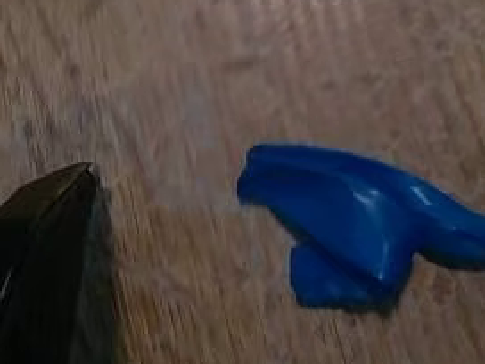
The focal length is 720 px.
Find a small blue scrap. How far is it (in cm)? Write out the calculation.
Location: (357, 215)
Endpoints: (385, 165), (385, 307)
Size in pixels = 307 - 165 = 142 px
True size ≈ 2.2 cm
Distance = focal length × true size / size in pixels = 720 × 2.2 / 142 = 11.2 cm
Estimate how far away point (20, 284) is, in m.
0.078
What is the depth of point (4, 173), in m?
0.119
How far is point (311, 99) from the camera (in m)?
0.117
